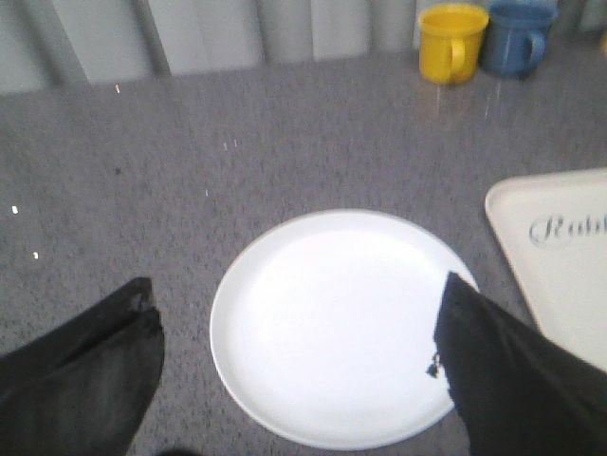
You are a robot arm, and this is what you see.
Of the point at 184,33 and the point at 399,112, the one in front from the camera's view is the point at 399,112.
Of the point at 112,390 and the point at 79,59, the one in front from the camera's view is the point at 112,390.
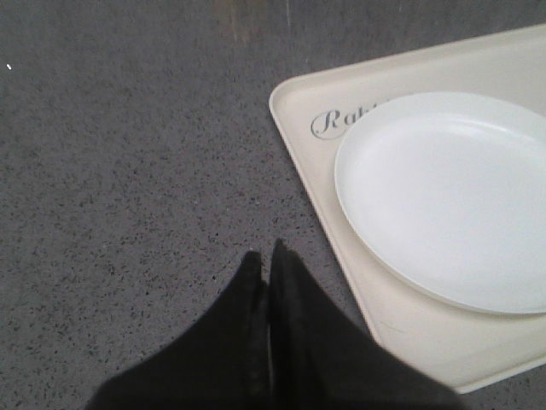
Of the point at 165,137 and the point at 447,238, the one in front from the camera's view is the point at 447,238.
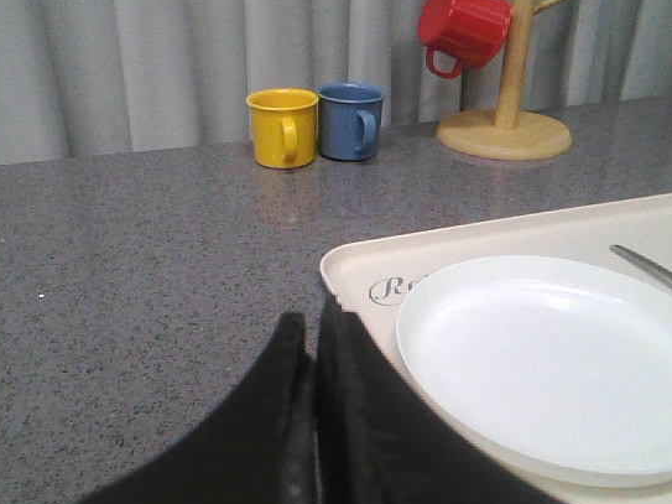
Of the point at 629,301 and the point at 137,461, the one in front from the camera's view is the point at 137,461.
